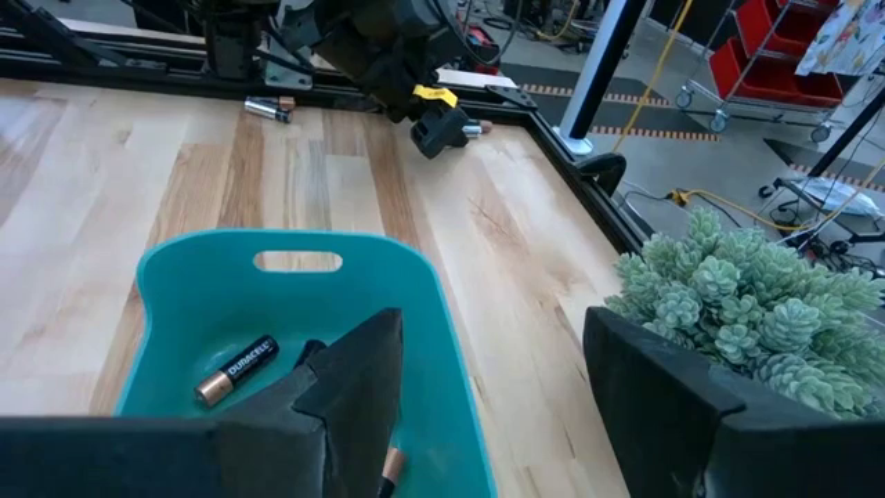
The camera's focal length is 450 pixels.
[request] A horizontal scan of the image sees the plant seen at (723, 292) before the copper-topped Duracell battery seen at (263, 350). At which edge, left or right, does the scan finish?
[reply] left
[request] In a mirrored copy of the camera image, which side of the plant would the copper-topped Duracell battery seen at (263, 350) appear on: right or left?
[reply] right
